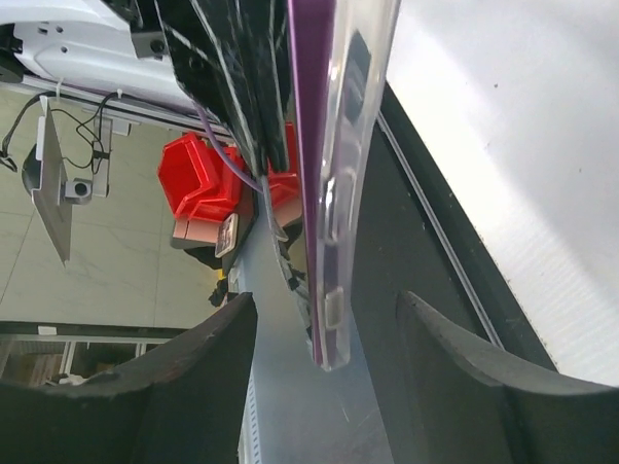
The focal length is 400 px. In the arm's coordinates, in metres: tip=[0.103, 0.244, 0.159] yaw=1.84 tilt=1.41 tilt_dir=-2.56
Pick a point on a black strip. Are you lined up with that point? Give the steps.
Black strip: at (517, 334)
Going straight down, the gripper lands at: (574, 326)
Offset right in the picture ≈ -0.037 m
Offset up in the picture ≈ 0.001 m
Picture right, in the arm's axes = (cos(yaw), sin(yaw)) = (cos(1.84), sin(1.84)) = (-0.266, 0.964)
Picture up, in the arm's axes = (-sin(yaw), cos(yaw)) = (-0.964, -0.266)
Move = offset right × picture right + offset up × picture up = -0.037 × (-0.266, 0.964) + 0.001 × (-0.964, -0.266) = (0.009, -0.036) m
New position = tip + move = (0.103, 0.244) + (0.009, -0.036) = (0.112, 0.208) m
Distance to move = √(0.009² + (-0.036)²) = 0.037 m
Lined up (within 0.02 m)? 0.037 ≥ 0.02, so no
